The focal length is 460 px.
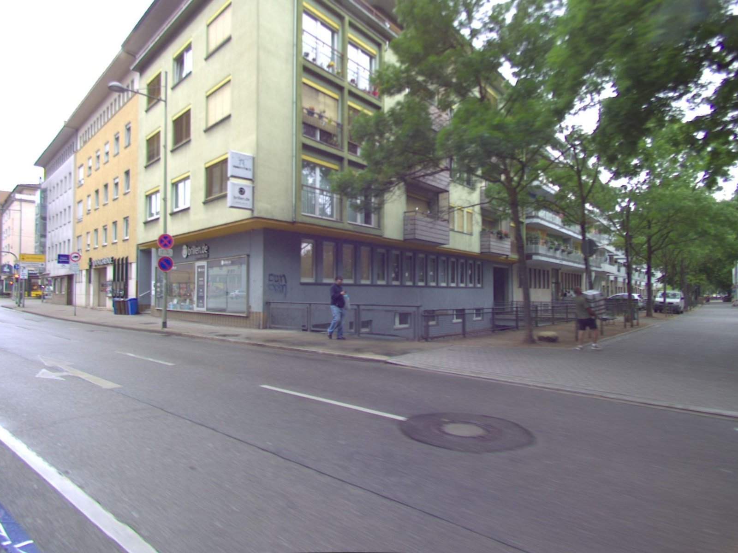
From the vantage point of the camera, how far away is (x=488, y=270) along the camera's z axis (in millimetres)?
33375

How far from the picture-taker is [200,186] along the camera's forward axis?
18.3 meters

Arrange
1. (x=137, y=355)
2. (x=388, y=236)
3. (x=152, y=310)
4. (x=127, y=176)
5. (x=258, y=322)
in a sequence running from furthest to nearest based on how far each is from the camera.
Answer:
(x=127, y=176) > (x=152, y=310) > (x=388, y=236) > (x=258, y=322) > (x=137, y=355)

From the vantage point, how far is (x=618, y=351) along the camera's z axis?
40.3ft

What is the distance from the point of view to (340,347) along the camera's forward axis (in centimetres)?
1317

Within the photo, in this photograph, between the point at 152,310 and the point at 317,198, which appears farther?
the point at 152,310

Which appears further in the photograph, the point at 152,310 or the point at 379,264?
the point at 152,310

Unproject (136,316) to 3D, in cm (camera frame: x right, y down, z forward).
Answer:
(-1361, 228, 2643)

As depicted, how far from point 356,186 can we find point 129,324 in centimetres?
1494

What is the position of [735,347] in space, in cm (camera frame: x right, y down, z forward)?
(1097, 208, 1425)

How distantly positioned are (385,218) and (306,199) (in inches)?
195

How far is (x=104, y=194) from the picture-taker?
32.8m

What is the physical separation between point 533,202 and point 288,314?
35.0ft

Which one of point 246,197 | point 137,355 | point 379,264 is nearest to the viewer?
point 137,355

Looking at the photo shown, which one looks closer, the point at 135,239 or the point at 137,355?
the point at 137,355

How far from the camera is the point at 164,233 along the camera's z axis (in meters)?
21.0

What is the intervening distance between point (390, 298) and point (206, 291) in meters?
8.94

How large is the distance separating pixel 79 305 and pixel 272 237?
2892 centimetres

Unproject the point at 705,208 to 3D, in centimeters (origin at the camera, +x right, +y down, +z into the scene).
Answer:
(1596, -312, 2252)

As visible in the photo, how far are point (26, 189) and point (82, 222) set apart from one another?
4701 centimetres

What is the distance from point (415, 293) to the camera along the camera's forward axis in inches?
993

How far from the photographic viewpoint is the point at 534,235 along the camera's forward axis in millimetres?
36268

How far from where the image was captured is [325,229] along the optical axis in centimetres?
1778
